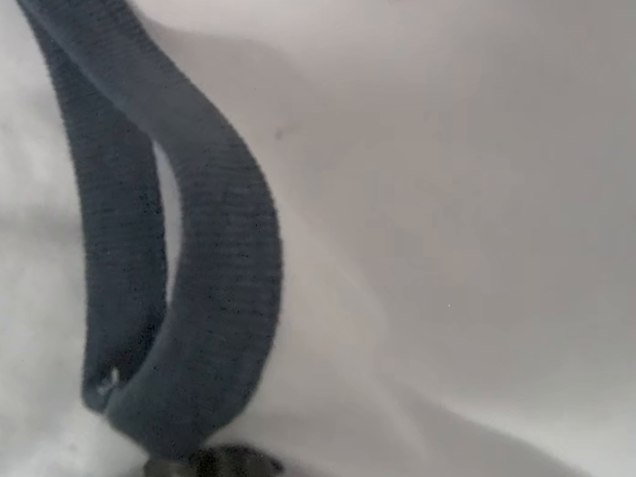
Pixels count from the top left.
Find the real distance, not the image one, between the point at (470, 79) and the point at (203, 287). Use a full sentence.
The estimated distance from the point at (203, 287) to the point at (470, 79) is 0.066 m.

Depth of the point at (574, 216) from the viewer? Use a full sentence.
Looking through the camera, the point at (574, 216) is about 0.136 m away.

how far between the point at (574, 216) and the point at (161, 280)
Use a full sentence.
distance from the point at (574, 216) to the point at (161, 280) is roughly 0.086 m

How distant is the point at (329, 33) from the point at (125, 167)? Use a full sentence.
The vector from the point at (125, 167) to the point at (329, 33) has a length of 0.046 m.

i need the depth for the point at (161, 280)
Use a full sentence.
The camera sees the point at (161, 280) at a depth of 0.114 m.

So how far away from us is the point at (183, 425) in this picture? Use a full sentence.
The point at (183, 425) is at a depth of 0.119 m.

